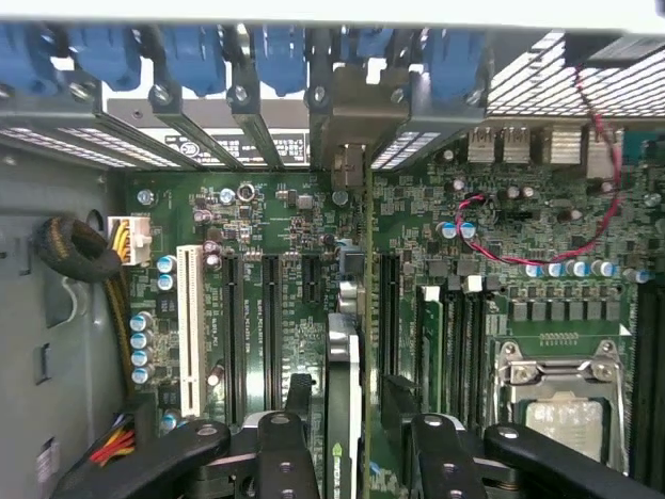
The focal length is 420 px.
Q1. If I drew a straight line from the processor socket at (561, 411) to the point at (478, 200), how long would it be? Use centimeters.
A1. around 12.3 centimeters

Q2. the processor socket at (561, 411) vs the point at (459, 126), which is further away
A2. the processor socket at (561, 411)

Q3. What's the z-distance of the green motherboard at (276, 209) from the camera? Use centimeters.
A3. around 21.9 centimeters

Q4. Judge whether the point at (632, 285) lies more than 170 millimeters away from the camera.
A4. yes

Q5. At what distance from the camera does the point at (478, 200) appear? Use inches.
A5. around 8.6 inches

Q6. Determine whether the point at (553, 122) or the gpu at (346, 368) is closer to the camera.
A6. the gpu at (346, 368)

